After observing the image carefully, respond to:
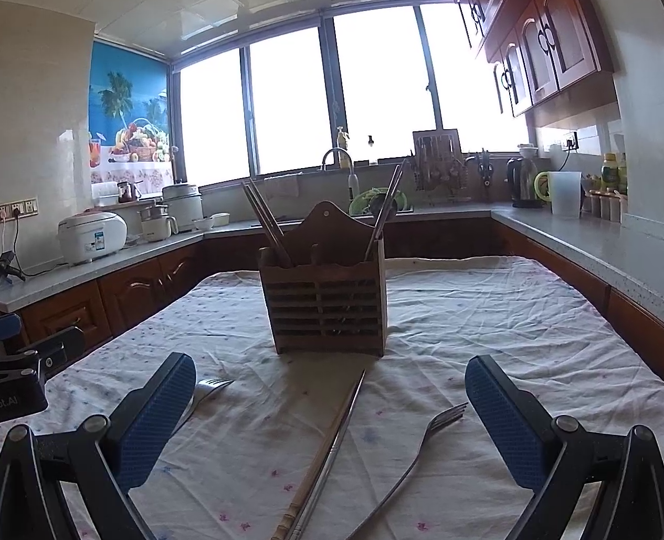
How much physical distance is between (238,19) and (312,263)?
243.7cm

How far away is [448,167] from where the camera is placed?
160.1cm

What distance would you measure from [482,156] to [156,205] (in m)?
1.799

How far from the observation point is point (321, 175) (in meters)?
1.960

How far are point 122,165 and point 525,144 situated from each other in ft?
8.736

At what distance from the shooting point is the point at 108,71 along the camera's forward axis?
1.500 m

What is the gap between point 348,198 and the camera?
1940mm

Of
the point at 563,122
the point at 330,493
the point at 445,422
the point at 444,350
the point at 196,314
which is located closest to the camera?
the point at 330,493

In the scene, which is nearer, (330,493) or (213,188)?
(330,493)

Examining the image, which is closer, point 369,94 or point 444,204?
point 444,204

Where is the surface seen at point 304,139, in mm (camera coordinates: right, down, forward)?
(-195, -912, 2143)

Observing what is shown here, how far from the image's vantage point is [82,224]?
1.095 m

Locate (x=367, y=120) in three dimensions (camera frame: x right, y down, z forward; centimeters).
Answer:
(23.7, -99.9, 199.1)

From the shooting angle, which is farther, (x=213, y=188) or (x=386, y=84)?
(x=213, y=188)

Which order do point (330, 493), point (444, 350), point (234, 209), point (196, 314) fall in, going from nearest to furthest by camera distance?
point (330, 493) → point (444, 350) → point (196, 314) → point (234, 209)

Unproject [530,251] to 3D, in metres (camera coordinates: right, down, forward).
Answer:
(0.576, -0.049, 0.812)

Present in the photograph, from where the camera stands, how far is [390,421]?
0.266 metres

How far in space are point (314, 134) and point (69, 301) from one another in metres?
1.831

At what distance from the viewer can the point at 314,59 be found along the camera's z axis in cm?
196.6

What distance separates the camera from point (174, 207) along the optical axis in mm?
1809

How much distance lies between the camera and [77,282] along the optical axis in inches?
34.85

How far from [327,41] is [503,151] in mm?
1441

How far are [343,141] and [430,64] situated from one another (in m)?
0.839
